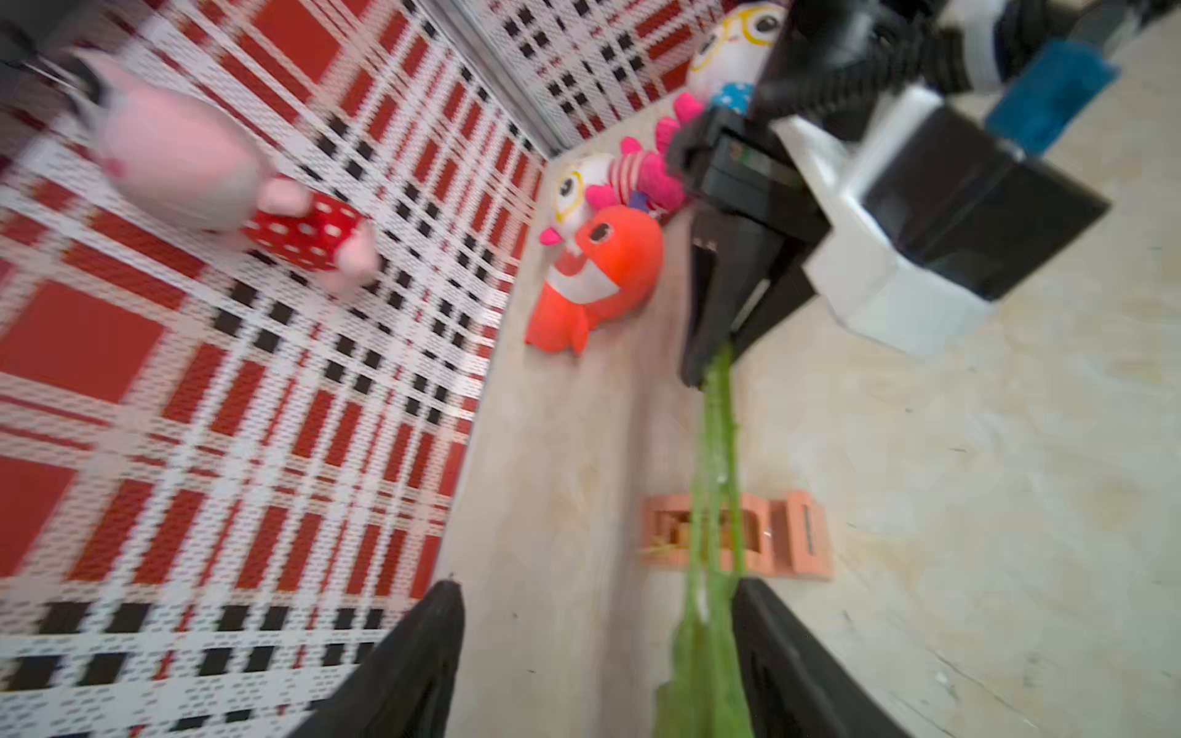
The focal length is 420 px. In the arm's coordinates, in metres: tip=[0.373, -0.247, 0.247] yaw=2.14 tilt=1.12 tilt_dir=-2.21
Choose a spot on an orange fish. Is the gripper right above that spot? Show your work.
Orange fish: pixel (600, 280)
Going straight down, the gripper lands at: (720, 607)
Gap right in the picture ≈ -0.111 m
Gap up in the picture ≈ 0.260 m
Picture right, in the arm's axes = (cos(yaw), sin(yaw)) = (cos(2.14), sin(2.14)) = (-0.539, 0.842)
Picture up, in the arm's axes = (-sin(yaw), cos(yaw)) = (-0.842, -0.539)
Move = gap right * picture right + gap up * picture up = -0.111 * (-0.539, 0.842) + 0.260 * (-0.842, -0.539) = (-0.159, -0.234) m
New position = tip + move = (0.373, -0.247) + (-0.159, -0.234) = (0.214, -0.481) m
Distance to move = sqrt((-0.159)^2 + (-0.234)^2) = 0.283 m
Lined up (within 0.02 m)? 0.283 >= 0.02, so no
